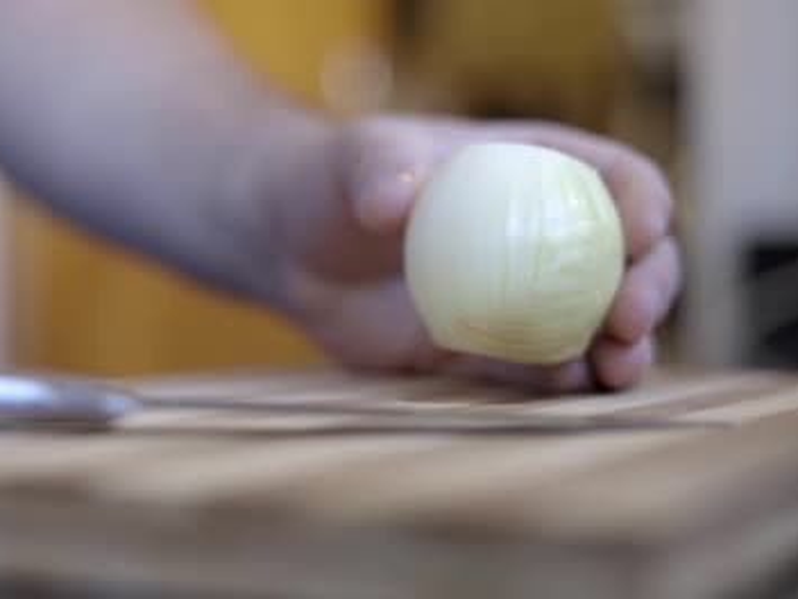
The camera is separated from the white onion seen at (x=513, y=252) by 31 inches.
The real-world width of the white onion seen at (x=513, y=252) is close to 3 inches.
